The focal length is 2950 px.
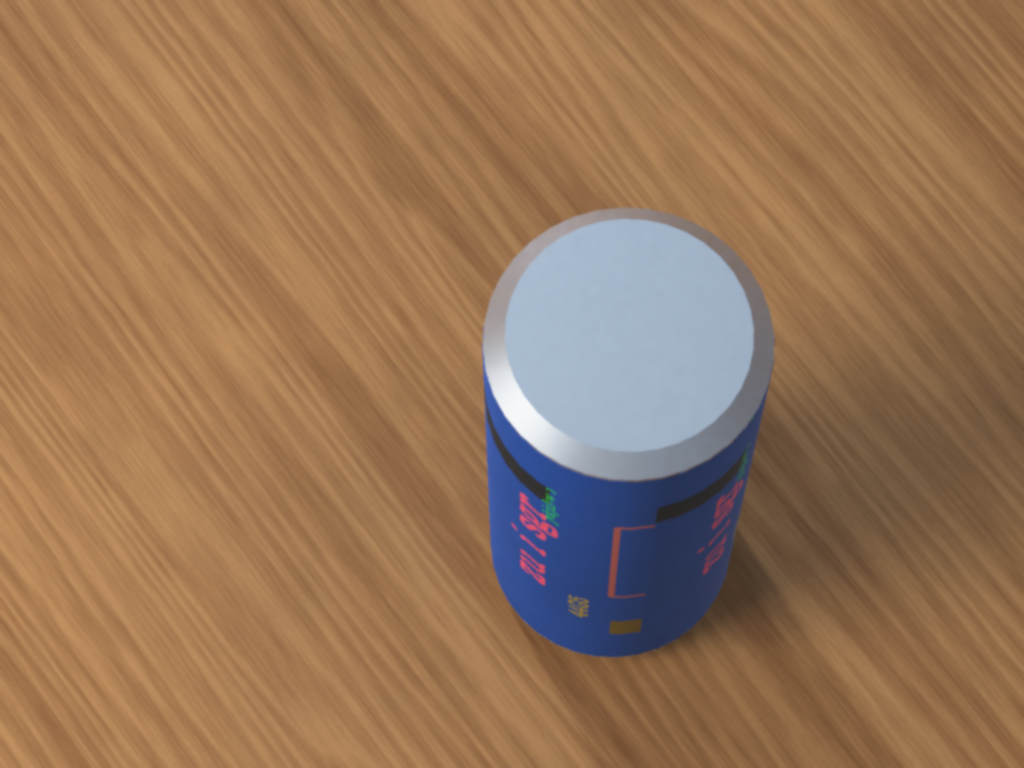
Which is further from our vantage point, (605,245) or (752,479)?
(752,479)

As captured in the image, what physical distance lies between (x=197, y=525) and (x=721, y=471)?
161 millimetres

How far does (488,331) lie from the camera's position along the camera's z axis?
53.5 centimetres

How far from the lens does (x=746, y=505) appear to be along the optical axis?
66.1 centimetres

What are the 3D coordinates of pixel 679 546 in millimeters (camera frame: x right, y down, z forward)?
(33, 32, 574)

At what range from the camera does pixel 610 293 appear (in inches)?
21.04

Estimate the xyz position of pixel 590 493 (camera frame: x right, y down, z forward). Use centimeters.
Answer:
(1.4, 2.0, 53.7)

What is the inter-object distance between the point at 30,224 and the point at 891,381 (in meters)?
0.202

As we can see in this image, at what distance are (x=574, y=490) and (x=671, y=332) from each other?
34 mm

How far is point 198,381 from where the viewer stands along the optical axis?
0.672 metres

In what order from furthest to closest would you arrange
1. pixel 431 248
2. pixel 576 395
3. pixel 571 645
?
pixel 431 248
pixel 571 645
pixel 576 395

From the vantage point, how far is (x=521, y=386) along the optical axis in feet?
1.734

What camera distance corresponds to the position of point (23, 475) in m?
0.664

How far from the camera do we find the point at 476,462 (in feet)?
2.181

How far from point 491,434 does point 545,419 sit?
0.115 feet

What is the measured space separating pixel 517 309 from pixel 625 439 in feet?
0.103

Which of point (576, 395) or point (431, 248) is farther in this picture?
point (431, 248)

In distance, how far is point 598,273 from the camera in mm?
536

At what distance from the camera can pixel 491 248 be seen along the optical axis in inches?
26.87

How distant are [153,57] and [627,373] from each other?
214 mm

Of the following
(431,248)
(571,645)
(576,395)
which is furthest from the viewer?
(431,248)

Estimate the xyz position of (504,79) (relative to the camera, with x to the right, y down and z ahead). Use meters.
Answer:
(-0.002, -0.072, 0.697)
